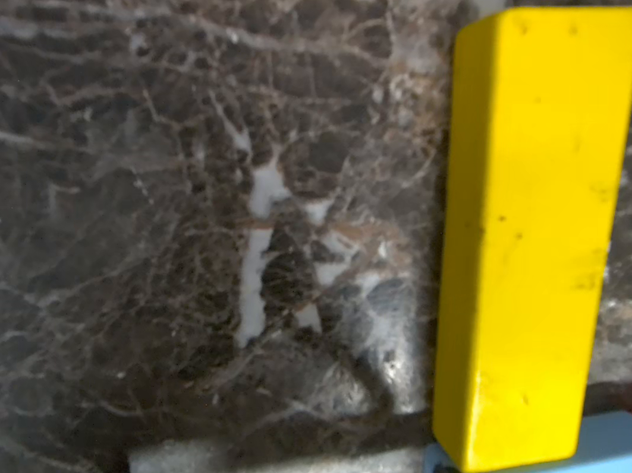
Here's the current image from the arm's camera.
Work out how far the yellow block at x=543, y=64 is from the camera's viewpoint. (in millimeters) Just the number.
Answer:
71
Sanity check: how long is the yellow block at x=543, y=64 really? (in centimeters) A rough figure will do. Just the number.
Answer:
9
